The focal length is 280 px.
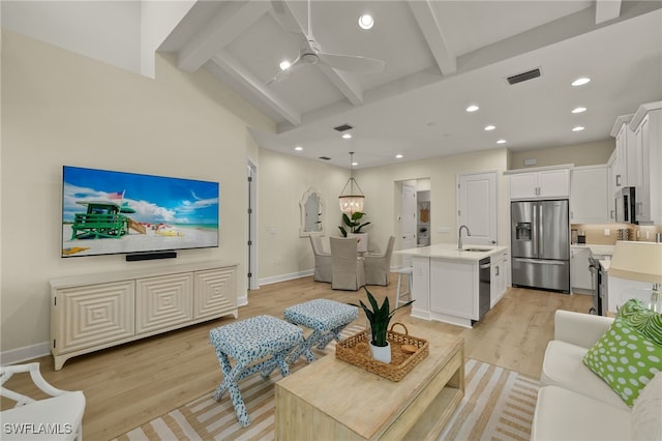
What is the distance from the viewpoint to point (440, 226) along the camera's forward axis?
21.4ft

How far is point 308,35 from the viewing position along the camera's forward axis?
7.03ft

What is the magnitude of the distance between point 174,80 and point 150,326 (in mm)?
2964

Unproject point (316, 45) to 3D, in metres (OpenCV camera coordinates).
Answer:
(-0.11, -1.34, 2.17)

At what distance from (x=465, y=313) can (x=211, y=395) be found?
9.33 ft

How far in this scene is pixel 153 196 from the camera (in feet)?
11.0

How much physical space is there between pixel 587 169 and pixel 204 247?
6.44m

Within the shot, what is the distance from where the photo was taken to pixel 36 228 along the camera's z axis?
8.82ft

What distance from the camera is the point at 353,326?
3477 millimetres

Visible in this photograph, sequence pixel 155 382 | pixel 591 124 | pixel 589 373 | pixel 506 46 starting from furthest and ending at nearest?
pixel 591 124 > pixel 506 46 > pixel 155 382 > pixel 589 373

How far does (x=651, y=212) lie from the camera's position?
2.42m

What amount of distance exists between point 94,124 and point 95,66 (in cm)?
61

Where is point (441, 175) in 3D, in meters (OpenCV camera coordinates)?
(2.54, -1.04, 6.54)

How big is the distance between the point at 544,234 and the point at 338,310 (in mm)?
4619

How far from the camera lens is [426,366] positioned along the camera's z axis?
157 centimetres

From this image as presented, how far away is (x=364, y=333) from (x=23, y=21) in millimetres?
4389

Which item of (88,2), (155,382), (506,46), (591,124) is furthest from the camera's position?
(591,124)

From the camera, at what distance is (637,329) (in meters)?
1.46

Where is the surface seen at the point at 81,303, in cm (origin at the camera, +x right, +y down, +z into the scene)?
(-226, 75, 256)

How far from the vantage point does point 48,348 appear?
2.75m

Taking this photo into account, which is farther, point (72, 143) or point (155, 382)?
point (72, 143)

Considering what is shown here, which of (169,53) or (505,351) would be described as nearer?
(505,351)
